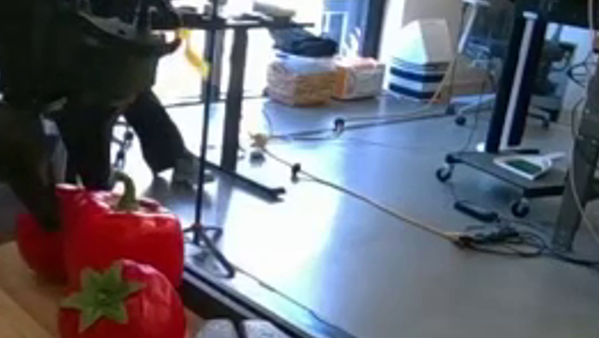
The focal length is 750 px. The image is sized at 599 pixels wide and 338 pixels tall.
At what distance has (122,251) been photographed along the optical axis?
42.9cm

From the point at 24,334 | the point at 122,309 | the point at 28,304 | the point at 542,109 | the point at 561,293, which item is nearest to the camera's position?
the point at 122,309

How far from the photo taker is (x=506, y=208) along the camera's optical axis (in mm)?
3575

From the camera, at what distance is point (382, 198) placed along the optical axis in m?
3.554

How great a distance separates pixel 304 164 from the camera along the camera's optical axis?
3.958 metres

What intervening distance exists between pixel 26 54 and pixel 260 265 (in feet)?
7.676

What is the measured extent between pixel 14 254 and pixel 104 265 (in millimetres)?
154

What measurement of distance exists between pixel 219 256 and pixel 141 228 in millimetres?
2332

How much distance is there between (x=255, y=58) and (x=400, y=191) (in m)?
1.714

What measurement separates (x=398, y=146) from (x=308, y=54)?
42.65 inches

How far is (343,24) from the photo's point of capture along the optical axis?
5.493 metres

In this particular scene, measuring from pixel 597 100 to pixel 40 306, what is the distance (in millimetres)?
3022

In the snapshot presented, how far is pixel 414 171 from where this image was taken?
13.232ft

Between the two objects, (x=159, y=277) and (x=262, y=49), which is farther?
(x=262, y=49)

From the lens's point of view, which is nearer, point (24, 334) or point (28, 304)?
point (24, 334)

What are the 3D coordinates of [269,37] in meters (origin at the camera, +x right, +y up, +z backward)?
(-0.217, 0.854, -5.005)

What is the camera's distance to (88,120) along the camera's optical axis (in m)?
0.495

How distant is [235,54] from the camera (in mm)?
3479

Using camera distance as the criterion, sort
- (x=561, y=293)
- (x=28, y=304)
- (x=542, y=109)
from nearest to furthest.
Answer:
(x=28, y=304) < (x=561, y=293) < (x=542, y=109)

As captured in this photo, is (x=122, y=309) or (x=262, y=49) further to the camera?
(x=262, y=49)

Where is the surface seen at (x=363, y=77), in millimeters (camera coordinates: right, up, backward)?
(426, 639, -5467)

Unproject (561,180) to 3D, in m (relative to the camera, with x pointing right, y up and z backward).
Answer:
(1.180, -0.063, -3.656)

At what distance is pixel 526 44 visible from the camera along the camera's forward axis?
3.967 meters
